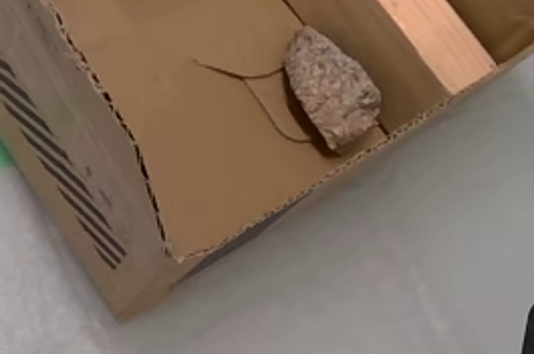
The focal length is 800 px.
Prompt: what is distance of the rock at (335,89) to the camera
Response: 43 centimeters.

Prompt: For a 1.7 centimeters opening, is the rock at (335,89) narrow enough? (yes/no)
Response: No.

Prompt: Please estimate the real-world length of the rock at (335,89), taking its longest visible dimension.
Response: 7 centimeters.

